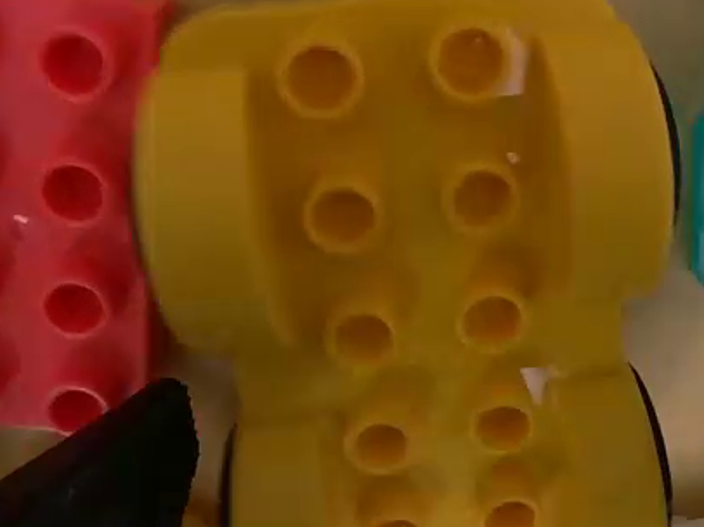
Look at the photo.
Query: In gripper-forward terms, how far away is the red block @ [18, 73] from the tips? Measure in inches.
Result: 0.4 in
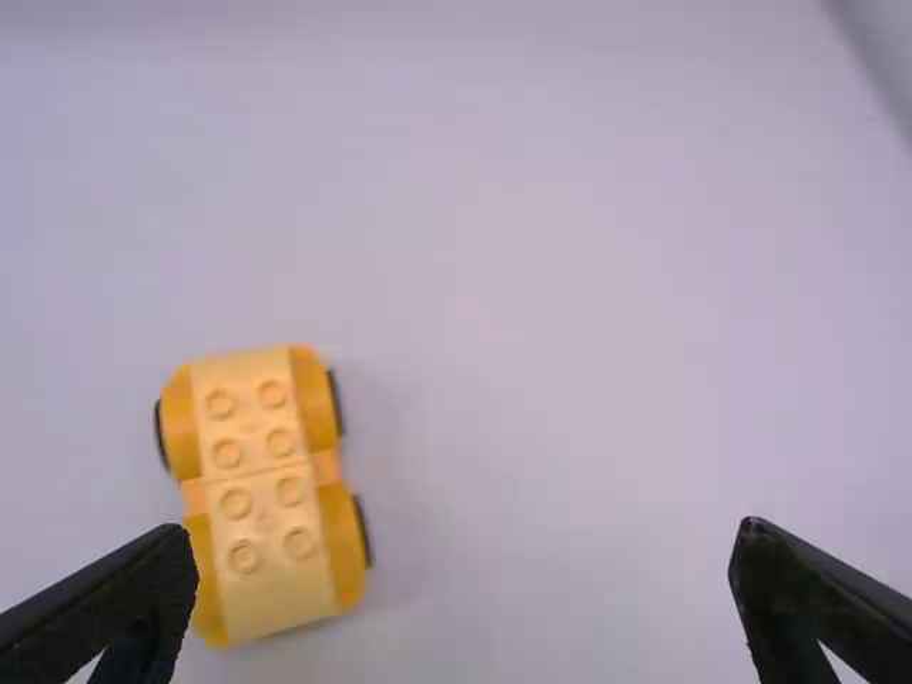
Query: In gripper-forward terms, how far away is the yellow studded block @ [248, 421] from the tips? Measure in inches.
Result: 3.1 in
